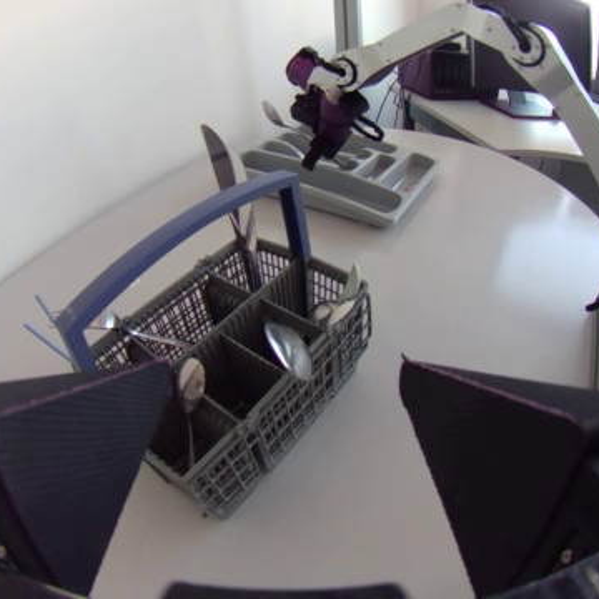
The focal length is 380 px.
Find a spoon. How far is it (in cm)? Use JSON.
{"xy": [287, 341], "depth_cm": 20.9}
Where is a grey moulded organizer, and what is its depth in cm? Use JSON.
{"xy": [368, 192], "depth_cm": 63.6}
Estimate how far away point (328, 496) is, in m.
0.28
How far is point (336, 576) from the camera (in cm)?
22.5
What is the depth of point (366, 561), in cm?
23.2
